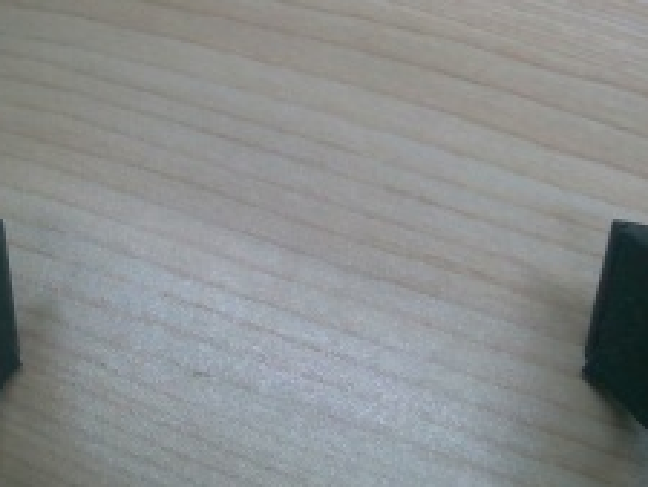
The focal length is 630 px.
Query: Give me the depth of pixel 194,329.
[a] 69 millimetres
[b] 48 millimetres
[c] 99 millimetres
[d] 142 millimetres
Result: c
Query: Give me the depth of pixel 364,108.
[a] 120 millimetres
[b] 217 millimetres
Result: a
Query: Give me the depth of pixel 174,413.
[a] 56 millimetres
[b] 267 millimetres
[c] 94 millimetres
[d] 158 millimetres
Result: c
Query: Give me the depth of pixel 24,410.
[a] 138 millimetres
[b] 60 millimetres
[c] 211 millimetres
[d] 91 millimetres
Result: d
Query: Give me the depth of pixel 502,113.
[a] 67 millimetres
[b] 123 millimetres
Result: b
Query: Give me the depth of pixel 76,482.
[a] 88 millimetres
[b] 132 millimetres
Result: a
